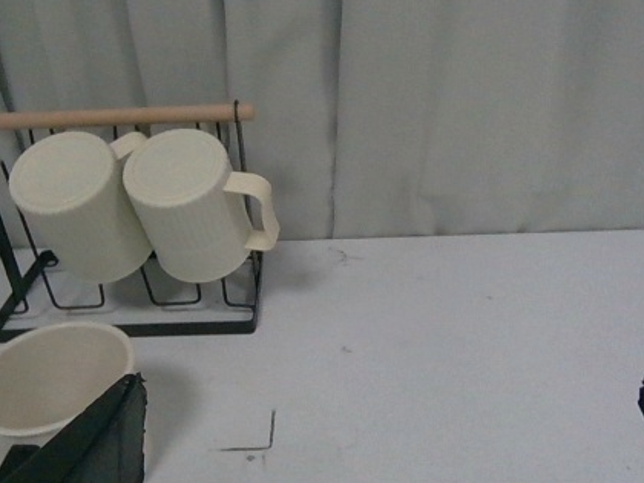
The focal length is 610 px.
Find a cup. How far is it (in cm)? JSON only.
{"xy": [184, 187], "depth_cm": 41.4}
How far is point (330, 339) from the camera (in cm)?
50.6
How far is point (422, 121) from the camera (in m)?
0.547
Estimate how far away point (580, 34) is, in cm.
50.8
